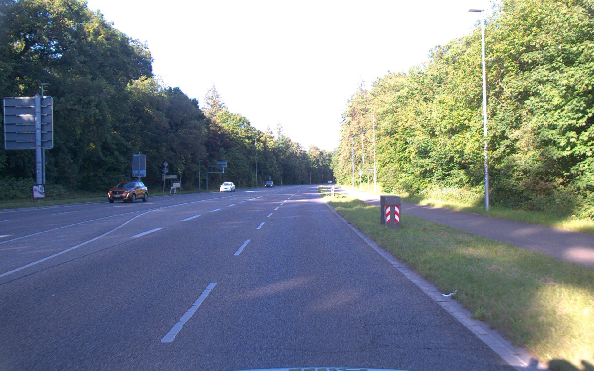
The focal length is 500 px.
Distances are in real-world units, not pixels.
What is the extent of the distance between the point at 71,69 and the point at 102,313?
4817 cm

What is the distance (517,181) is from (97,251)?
1605 centimetres

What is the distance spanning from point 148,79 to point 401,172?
34.6 meters

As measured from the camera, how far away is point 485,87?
24.8 metres

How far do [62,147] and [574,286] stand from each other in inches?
1642

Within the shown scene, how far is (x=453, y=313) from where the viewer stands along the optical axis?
19.9 ft

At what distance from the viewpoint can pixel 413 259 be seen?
31.9 ft

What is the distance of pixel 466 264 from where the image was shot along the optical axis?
8.89 meters

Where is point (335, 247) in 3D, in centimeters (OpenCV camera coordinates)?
(83, 151, 1226)

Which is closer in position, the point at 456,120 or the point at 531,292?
the point at 531,292

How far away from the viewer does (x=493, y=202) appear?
23.8 metres

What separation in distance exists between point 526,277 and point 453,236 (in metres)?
6.06

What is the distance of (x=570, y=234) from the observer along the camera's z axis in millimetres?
13278

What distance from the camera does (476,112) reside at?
2312 cm

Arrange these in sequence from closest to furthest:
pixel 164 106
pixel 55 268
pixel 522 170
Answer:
pixel 55 268 < pixel 522 170 < pixel 164 106

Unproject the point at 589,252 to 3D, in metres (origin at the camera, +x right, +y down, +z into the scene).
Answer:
(5.96, 1.39, 10.35)

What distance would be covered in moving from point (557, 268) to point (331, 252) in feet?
15.0

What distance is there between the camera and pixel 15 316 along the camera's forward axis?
5.75 m

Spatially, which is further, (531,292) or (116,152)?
(116,152)

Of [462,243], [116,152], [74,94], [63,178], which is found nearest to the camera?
[462,243]

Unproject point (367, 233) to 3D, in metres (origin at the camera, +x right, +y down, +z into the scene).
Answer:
(2.00, 1.48, 15.29)

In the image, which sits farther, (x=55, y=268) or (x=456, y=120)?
(x=456, y=120)

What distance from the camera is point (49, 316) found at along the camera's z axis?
19.0ft
